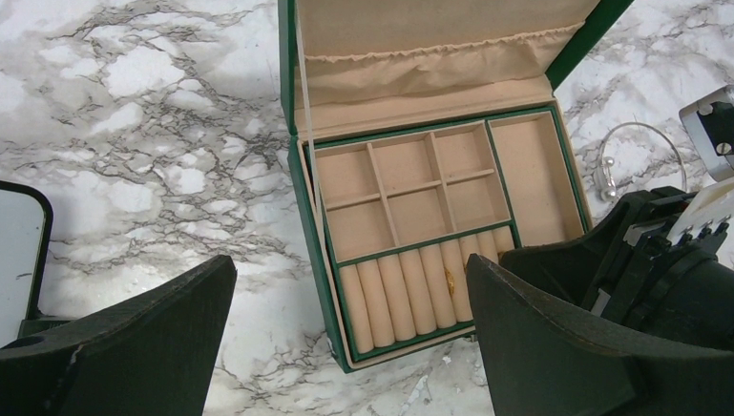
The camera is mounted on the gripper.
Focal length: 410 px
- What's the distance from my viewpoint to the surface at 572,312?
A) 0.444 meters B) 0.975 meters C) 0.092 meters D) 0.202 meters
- C)
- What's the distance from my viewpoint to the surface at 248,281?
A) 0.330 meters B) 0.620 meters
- A)
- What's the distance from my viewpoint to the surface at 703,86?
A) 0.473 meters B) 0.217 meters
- A)
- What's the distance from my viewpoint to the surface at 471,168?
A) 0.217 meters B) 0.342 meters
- B)
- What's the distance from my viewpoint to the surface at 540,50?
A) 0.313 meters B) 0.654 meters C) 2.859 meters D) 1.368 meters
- A)
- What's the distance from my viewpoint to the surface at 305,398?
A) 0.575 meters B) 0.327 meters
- B)
